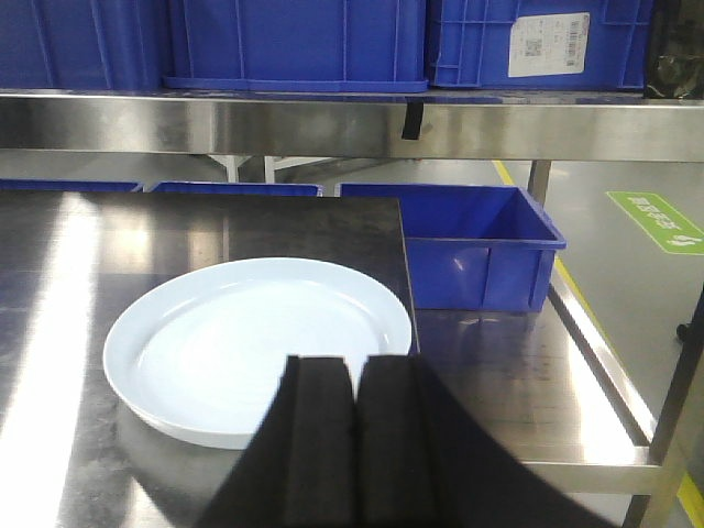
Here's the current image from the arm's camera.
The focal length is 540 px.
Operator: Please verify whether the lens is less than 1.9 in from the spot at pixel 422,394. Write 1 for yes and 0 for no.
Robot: 0
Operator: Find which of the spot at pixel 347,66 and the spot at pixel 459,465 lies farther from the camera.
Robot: The spot at pixel 347,66 is the more distant one.
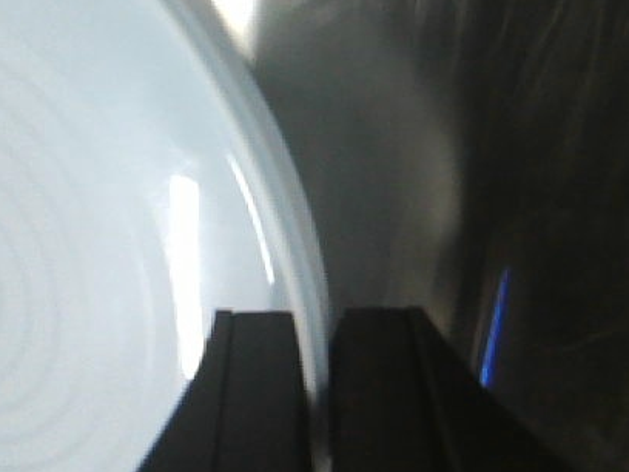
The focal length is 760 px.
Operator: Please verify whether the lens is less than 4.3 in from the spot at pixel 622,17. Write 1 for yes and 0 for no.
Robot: 0
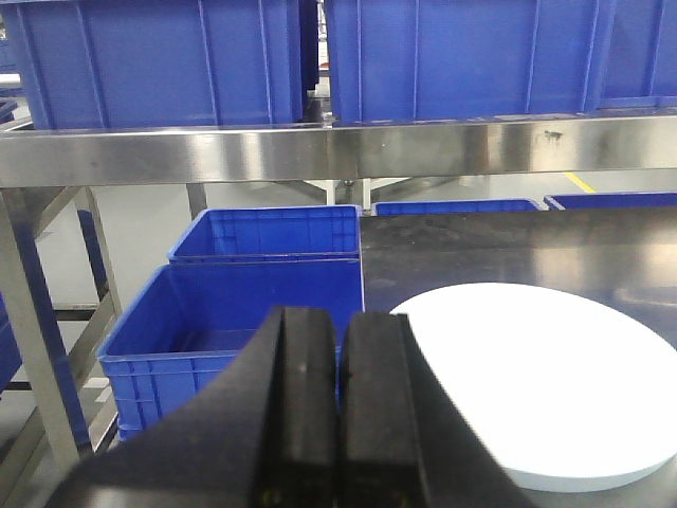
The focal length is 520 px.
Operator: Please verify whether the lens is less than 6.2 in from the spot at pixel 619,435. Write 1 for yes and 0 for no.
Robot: 0
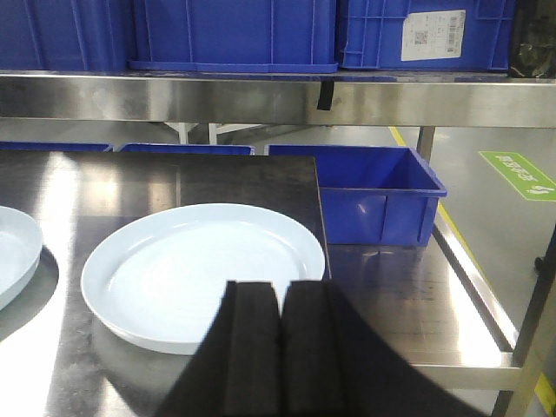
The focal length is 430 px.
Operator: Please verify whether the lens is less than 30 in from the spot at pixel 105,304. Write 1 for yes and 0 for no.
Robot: 1
